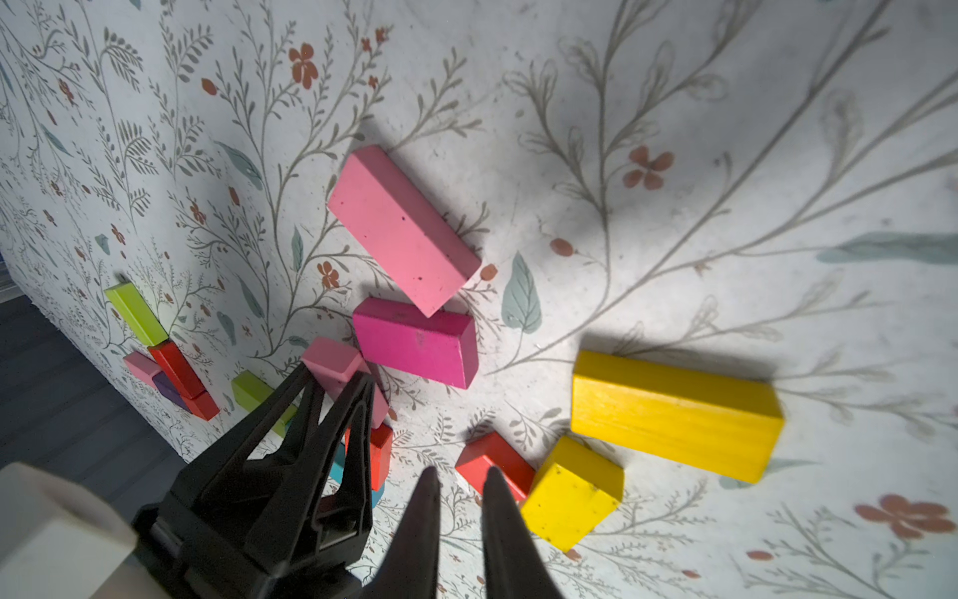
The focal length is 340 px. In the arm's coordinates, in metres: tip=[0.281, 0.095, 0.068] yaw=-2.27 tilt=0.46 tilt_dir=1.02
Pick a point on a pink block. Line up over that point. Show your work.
Pink block: pixel (377, 202)
Going straight down, the gripper lands at: (532, 349)
Offset right in the image ≈ -0.060 m
Offset up in the image ≈ 0.056 m
Image right, in the arm's axes = (cos(yaw), sin(yaw)) = (cos(-2.27), sin(-2.27)) = (-0.644, -0.765)
Image up, in the arm's axes = (-sin(yaw), cos(yaw)) = (0.765, -0.644)
Move = offset right × image right + offset up × image up = -0.060 × (-0.644, -0.765) + 0.056 × (0.765, -0.644) = (0.081, 0.010) m
New position = tip + move = (0.281, 0.095) + (0.081, 0.010) = (0.362, 0.105) m
Distance to move = √(0.081² + 0.010²) = 0.082 m
Lined up before moving (within 0.02 m)? 0.082 ≥ 0.02, so no
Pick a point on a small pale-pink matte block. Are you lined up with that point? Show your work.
Small pale-pink matte block: pixel (327, 369)
Going straight down, the gripper lands at: (532, 349)
Offset right in the image ≈ -0.095 m
Offset up in the image ≈ -0.025 m
Image right, in the arm's axes = (cos(yaw), sin(yaw)) = (cos(-2.27), sin(-2.27)) = (-0.644, -0.765)
Image up, in the arm's axes = (-sin(yaw), cos(yaw)) = (0.765, -0.644)
Move = offset right × image right + offset up × image up = -0.095 × (-0.644, -0.765) + (-0.025) × (0.765, -0.644) = (0.042, 0.089) m
New position = tip + move = (0.281, 0.095) + (0.042, 0.089) = (0.323, 0.184) m
Distance to move = √(0.042² + 0.089²) = 0.098 m
Lined up (within 0.02 m)? 0.098 ≥ 0.02, so no
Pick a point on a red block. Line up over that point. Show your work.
Red block: pixel (164, 352)
Going straight down, the gripper lands at: (532, 349)
Offset right in the image ≈ -0.362 m
Offset up in the image ≈ -0.128 m
Image right, in the arm's axes = (cos(yaw), sin(yaw)) = (cos(-2.27), sin(-2.27)) = (-0.644, -0.765)
Image up, in the arm's axes = (-sin(yaw), cos(yaw)) = (0.765, -0.644)
Move = offset right × image right + offset up × image up = -0.362 × (-0.644, -0.765) + (-0.128) × (0.765, -0.644) = (0.135, 0.359) m
New position = tip + move = (0.281, 0.095) + (0.135, 0.359) = (0.416, 0.454) m
Distance to move = √(0.135² + 0.359²) = 0.384 m
Lined up before moving (within 0.02 m)? 0.384 ≥ 0.02, so no
